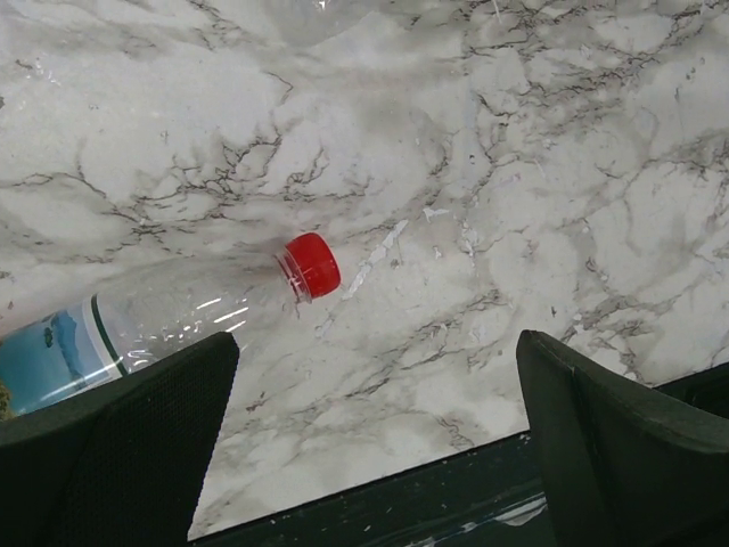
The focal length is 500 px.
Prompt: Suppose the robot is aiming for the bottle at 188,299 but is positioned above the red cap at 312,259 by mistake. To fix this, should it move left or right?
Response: left

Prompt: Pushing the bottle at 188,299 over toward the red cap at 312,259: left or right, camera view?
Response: right

